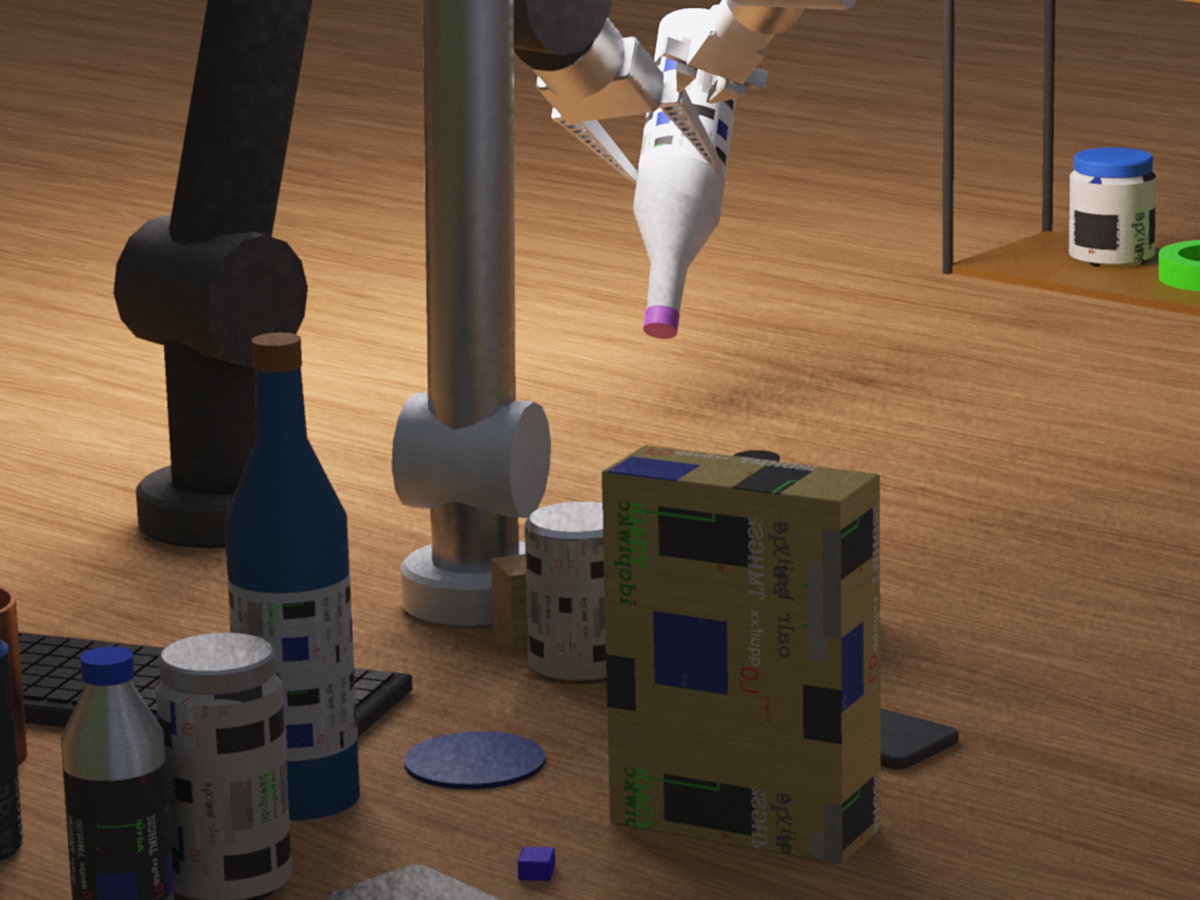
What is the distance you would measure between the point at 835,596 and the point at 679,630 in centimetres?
10.9

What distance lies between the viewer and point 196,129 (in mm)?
2774

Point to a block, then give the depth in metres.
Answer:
(536, 863), 2.179 metres

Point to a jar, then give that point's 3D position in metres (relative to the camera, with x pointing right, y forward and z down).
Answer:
[225, 766], at (-0.218, 2.128, 0.184)

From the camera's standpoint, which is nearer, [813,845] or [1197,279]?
[813,845]

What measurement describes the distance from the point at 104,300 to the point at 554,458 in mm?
712

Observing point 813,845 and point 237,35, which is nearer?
point 813,845

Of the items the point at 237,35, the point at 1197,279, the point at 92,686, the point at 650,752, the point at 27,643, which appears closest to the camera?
the point at 92,686

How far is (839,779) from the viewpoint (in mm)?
2180

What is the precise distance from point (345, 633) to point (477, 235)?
0.400 meters

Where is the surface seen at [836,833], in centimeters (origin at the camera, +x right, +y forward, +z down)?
(14.2, 219.1, 23.0)

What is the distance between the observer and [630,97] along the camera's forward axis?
303.6 cm

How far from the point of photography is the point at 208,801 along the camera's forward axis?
7.002 ft

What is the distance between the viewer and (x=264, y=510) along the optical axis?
223.1 cm

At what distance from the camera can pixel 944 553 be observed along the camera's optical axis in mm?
2749

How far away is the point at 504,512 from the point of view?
260.3 cm

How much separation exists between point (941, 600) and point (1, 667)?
2.477ft

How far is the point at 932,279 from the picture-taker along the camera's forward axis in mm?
3545

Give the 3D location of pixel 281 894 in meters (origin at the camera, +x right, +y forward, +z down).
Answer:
(-0.189, 2.173, 0.264)
